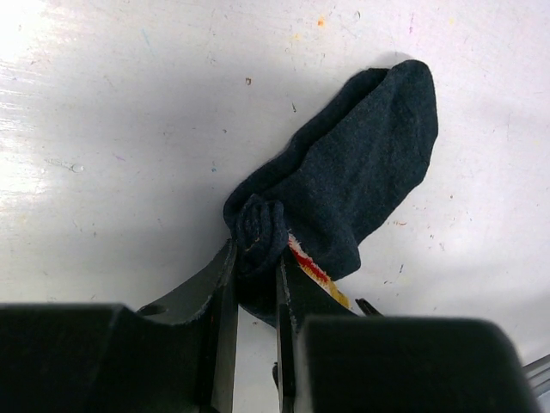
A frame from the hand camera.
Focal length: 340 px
<question>Estimate the camera's range to the white table located at x=128, y=129.</question>
<answer>12.5 centimetres.</answer>
<question>I'm trying to figure out if the spot at x=467, y=156 or the spot at x=162, y=154 is closer to the camera. Which?</question>
<answer>The spot at x=162, y=154.</answer>
<question>Would you say the spot at x=142, y=289 lies more than 20 centimetres from where the camera is?</question>
<answer>No.</answer>
<question>Which one's nearer, the spot at x=476, y=209 or the spot at x=249, y=46?</question>
<answer>The spot at x=249, y=46.</answer>
<question>need distance the white table located at x=128, y=129 to the spot at x=249, y=46</question>
<answer>5.9 centimetres.</answer>
<question>Is the camera closer to the spot at x=530, y=134 than to the spot at x=267, y=311?</question>
<answer>No.</answer>
<question>Can you measure the spot at x=530, y=134 to the spot at x=267, y=311?</question>
<answer>26.1 centimetres.</answer>
